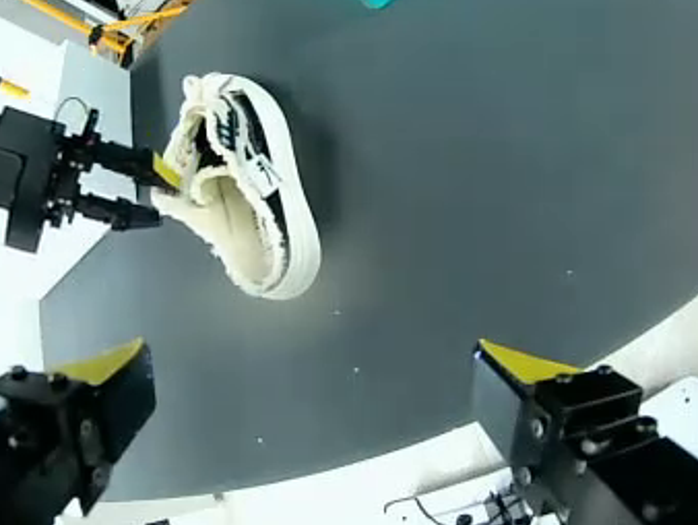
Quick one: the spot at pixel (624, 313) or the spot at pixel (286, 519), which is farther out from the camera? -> the spot at pixel (286, 519)
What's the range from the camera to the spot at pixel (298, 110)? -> approx. 42.0 cm
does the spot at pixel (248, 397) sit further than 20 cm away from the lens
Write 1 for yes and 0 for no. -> 1
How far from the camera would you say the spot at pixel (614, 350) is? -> approx. 25.2 cm
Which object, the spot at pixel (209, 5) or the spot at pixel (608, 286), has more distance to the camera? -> the spot at pixel (209, 5)
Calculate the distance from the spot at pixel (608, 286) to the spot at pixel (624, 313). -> approx. 2.2 cm
